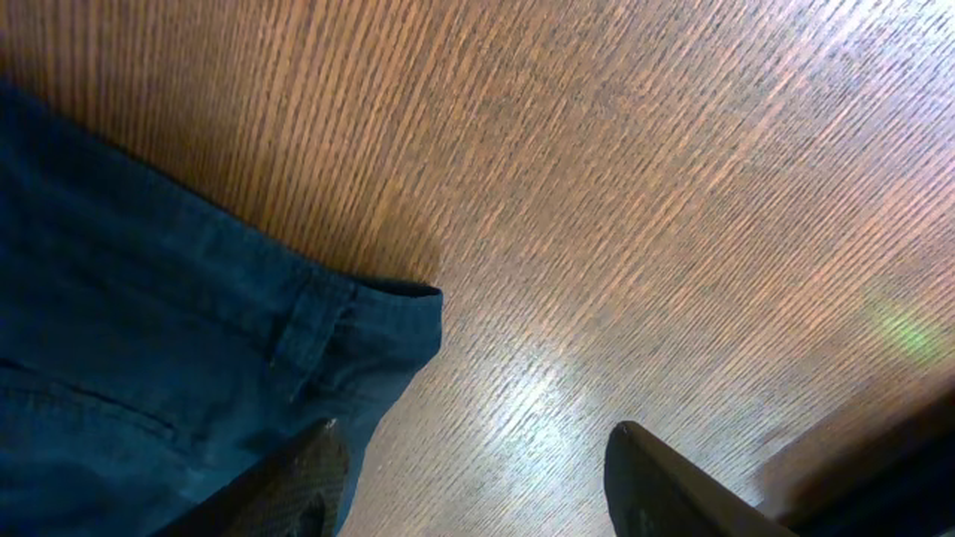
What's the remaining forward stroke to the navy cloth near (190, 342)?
About 2.2in.

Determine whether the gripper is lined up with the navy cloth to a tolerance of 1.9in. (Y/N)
N.

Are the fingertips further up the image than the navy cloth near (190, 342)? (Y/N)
N.

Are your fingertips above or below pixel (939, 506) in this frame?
Above.

